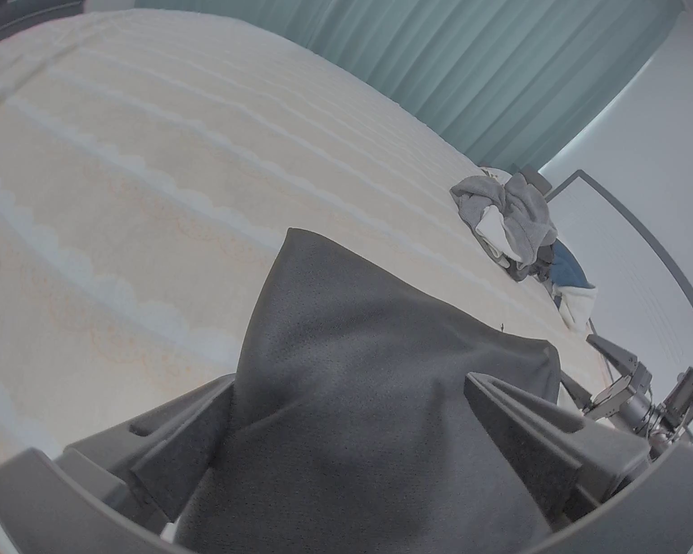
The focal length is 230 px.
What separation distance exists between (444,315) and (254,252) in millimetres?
140

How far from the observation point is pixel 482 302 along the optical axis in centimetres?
25.0

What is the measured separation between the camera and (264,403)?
0.283 feet

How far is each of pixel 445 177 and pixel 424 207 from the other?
10.17 inches

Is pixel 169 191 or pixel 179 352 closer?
pixel 179 352

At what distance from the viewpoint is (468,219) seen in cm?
36.7

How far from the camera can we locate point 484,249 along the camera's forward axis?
0.36 metres

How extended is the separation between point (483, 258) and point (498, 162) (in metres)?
1.53

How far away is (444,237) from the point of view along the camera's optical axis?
0.29 metres

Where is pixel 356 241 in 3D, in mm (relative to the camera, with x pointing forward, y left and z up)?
(190, -8, 29)

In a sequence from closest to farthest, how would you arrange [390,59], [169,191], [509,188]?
[169,191] < [509,188] < [390,59]

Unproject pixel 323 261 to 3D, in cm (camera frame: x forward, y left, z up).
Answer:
(13.8, 1.4, 0.9)

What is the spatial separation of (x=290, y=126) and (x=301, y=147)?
1.84 inches

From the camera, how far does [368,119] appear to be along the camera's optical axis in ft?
1.45

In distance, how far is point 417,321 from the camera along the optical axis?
0.489 ft

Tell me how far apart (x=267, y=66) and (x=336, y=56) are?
3.635ft

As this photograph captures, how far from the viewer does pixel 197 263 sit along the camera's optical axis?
113 mm

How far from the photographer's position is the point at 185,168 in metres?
0.14

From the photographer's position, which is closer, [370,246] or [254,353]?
[254,353]

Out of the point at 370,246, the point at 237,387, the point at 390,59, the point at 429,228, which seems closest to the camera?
the point at 237,387

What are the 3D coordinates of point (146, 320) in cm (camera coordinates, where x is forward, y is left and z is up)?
(8.6, 9.0, -2.0)

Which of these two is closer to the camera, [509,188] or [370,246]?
[370,246]

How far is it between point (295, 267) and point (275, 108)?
256 millimetres
